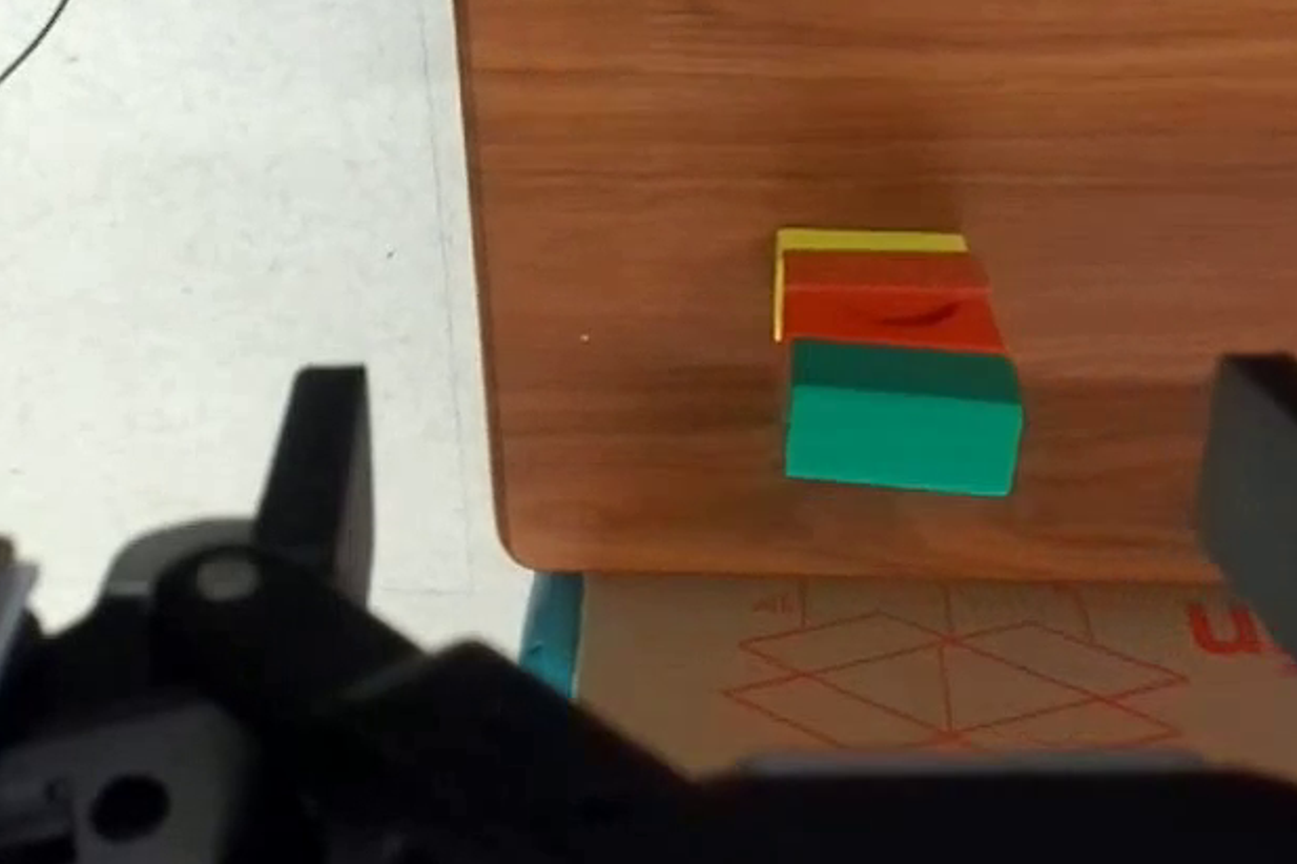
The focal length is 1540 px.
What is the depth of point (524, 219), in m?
0.549
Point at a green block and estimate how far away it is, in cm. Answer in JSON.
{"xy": [902, 415], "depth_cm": 43.2}
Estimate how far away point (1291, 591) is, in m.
0.144
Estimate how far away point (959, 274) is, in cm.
49.0
